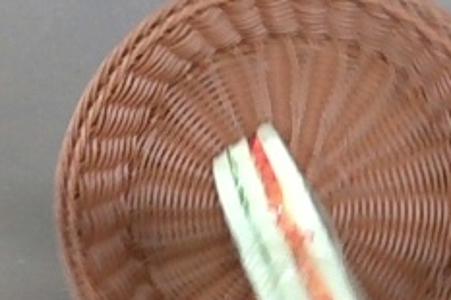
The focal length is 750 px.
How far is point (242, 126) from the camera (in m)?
0.49
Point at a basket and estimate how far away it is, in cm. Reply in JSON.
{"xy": [165, 171], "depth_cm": 50.0}
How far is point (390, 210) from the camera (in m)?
0.49
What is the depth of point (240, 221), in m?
0.45
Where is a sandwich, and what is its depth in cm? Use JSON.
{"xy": [289, 250], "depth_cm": 41.8}
